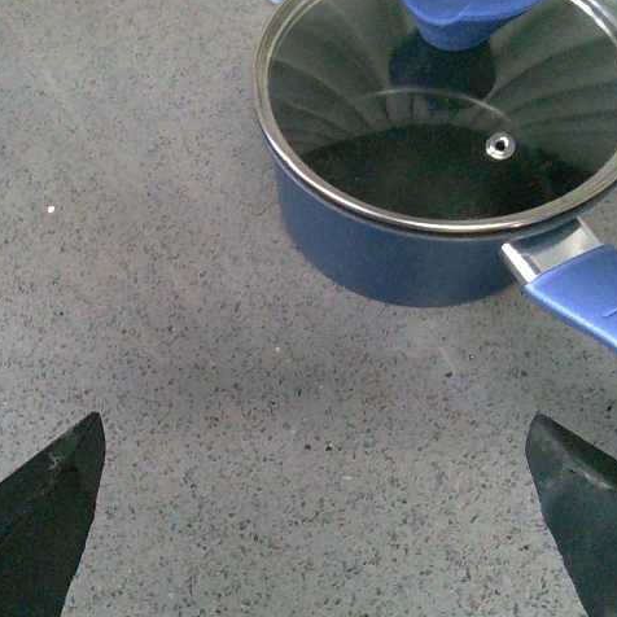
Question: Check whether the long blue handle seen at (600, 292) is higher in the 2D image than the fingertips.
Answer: yes

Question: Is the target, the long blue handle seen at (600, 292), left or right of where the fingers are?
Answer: right

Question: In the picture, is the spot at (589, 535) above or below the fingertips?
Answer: below

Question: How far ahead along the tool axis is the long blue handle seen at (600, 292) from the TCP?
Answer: around 0.090 meters

